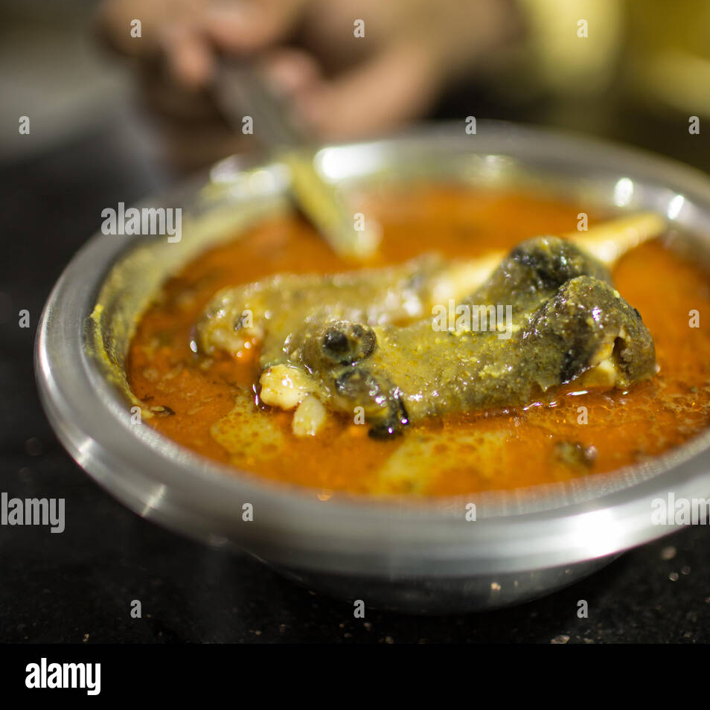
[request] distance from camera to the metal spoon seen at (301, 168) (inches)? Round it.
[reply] 12 inches
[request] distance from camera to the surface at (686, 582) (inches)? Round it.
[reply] 10 inches
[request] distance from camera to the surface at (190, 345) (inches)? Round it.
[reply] 10 inches
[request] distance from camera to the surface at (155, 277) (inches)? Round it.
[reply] 11 inches
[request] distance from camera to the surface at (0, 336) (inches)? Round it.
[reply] 13 inches
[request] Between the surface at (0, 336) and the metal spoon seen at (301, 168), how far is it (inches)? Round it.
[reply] 4 inches
